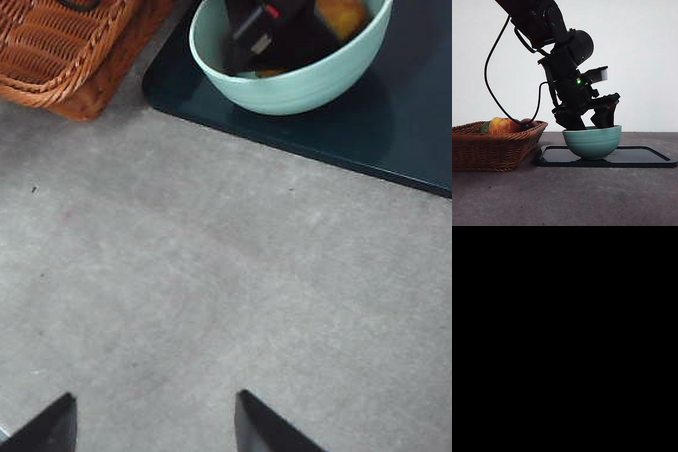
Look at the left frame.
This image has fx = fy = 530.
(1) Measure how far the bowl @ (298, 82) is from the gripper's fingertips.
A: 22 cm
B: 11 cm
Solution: A
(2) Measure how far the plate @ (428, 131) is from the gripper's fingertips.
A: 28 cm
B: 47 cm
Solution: A
